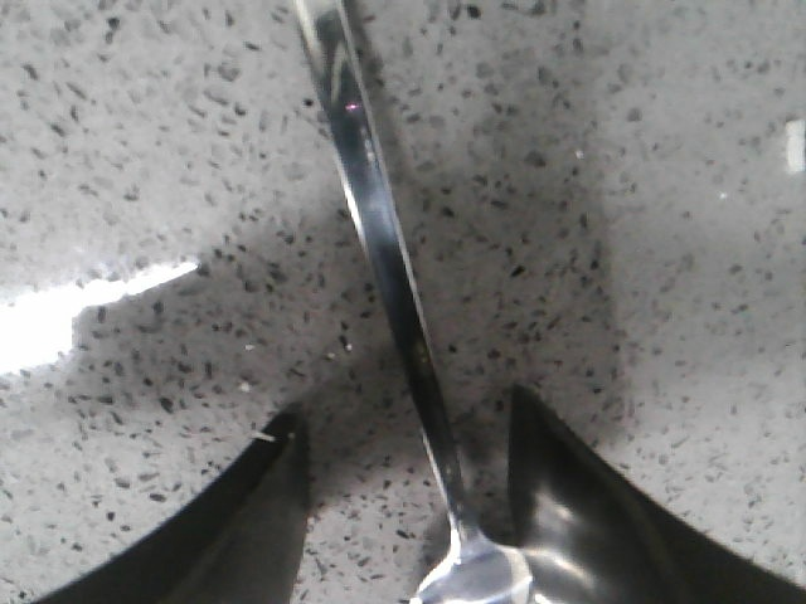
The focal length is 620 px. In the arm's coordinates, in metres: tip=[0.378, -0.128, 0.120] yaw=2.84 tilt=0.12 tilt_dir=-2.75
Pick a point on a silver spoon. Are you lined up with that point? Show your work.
Silver spoon: pixel (482, 571)
Going straight down, the gripper lands at: (409, 429)
Error right in the picture ≈ 0.016 m
Error up in the picture ≈ -0.038 m
Picture right, in the arm's axes = (cos(yaw), sin(yaw)) = (cos(2.84), sin(2.84)) = (-0.955, 0.297)
Picture up, in the arm's axes = (-sin(yaw), cos(yaw)) = (-0.297, -0.955)
Move = error right × picture right + error up × picture up = 0.016 × (-0.955, 0.297) + (-0.038) × (-0.297, -0.955) = (-0.004, 0.041) m
Goal = tip + move = (0.378, -0.128) + (-0.004, 0.041) = (0.374, -0.087) m
Length of the move = √((-0.004)² + 0.041²) = 0.041 m
Lined up (within 0.02 m)? 0.041 ≥ 0.02, so no
